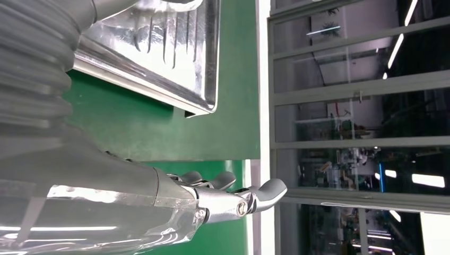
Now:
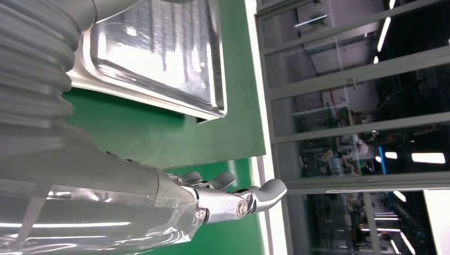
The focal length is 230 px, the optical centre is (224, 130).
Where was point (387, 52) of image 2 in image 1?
[397, 69]
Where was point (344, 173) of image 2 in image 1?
[341, 186]
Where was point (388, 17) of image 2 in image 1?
[401, 34]
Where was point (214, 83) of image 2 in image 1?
[205, 75]
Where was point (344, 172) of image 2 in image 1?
[341, 185]
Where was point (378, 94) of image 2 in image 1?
[384, 110]
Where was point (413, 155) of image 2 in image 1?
[413, 176]
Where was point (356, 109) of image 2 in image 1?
[360, 123]
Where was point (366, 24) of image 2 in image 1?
[379, 39]
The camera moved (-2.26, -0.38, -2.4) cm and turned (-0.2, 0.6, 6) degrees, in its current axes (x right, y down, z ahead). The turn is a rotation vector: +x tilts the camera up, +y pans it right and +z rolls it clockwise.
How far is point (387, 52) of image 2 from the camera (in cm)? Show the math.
Same point in image 1: (397, 69)
Lens distortion: small
With the camera's turn undone = (397, 69) rotated by (0.2, -0.6, -6) degrees = (386, 51)
Disparity in x = 386 - 387 = -1 px, too small to triangulate
Depth by eye ≈ 252.8 cm
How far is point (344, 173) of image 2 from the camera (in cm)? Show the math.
Same point in image 1: (341, 186)
Lens distortion: small
With the camera's turn undone = (341, 186) rotated by (0.2, -0.6, -6) degrees = (343, 173)
Disparity in x = 343 - 344 = -1 px, too small to triangulate
Depth by eye ≈ 268.9 cm
